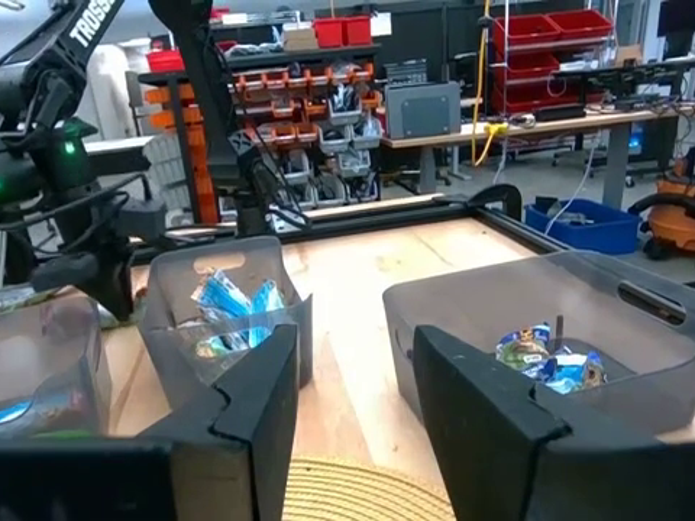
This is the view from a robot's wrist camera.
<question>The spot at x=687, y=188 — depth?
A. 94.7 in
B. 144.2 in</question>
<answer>A. 94.7 in</answer>
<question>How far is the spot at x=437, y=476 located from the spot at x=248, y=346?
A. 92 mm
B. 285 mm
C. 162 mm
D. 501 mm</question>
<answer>C. 162 mm</answer>
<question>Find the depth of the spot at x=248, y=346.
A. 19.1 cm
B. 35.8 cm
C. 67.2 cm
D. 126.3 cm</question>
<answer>B. 35.8 cm</answer>
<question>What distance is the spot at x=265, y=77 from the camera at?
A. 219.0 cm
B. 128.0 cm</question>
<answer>A. 219.0 cm</answer>
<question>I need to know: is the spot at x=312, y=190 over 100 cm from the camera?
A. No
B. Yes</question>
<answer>B. Yes</answer>
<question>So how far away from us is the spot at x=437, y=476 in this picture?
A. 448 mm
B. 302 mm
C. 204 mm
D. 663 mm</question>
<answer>B. 302 mm</answer>
